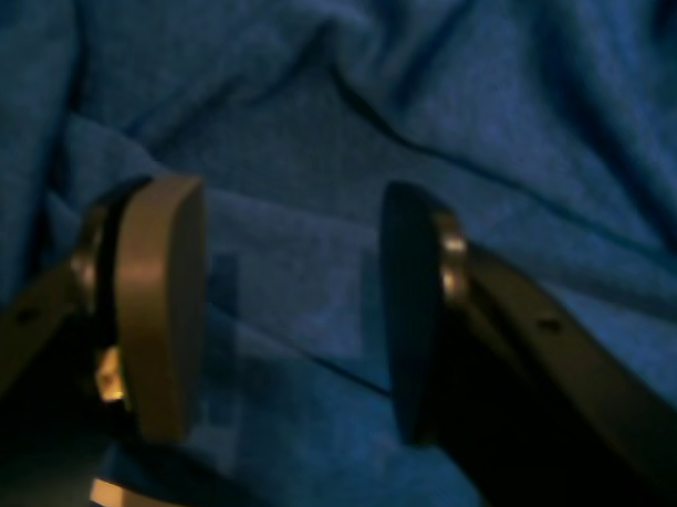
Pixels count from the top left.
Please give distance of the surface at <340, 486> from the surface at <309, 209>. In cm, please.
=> 7.7 centimeters
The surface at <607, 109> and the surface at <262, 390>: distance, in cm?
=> 11.7 centimeters
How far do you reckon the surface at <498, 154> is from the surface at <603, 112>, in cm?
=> 2.8 centimeters
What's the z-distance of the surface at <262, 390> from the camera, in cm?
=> 16.5 centimeters
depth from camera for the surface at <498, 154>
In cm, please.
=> 17.0 centimeters
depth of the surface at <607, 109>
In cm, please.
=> 16.5 centimeters
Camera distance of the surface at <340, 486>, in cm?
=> 16.0 centimeters
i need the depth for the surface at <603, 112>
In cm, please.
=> 16.5 centimeters
